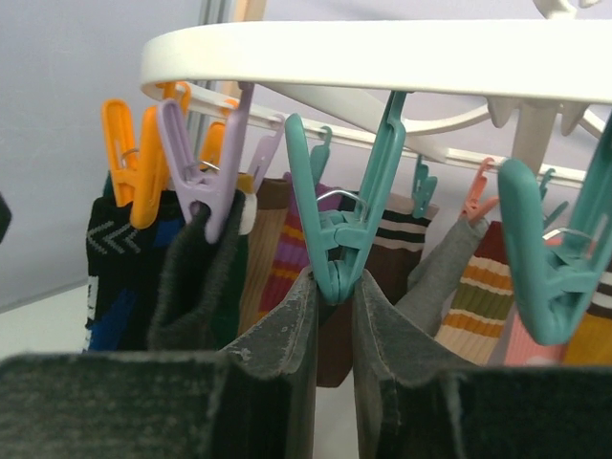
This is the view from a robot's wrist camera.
Along the viewing direction, how far away is pixel 79,290?
[1] 13.3 in
[2] 50.5 in
[3] 26.0 in
[3] 26.0 in
How far is pixel 12,45 from where the picture was taken?
[1] 41.1 in
[2] 9.5 in
[3] 19.8 in
[4] 85.3 in
[3] 19.8 in
which is nearer, pixel 59,295 or pixel 128,310
[1] pixel 128,310
[2] pixel 59,295
[1] pixel 128,310
Now determine: pixel 357,273 or pixel 45,343, which is farther from the camera?
[1] pixel 357,273
[2] pixel 45,343
[2] pixel 45,343
i need the depth for pixel 89,161
[1] 11.2 in
[2] 16.8 in
[3] 25.3 in
[4] 7.4 in
[3] 25.3 in
Determine the distance from pixel 12,45 to pixel 59,295.
[1] 7.2 in
[2] 13.4 in
[2] 13.4 in
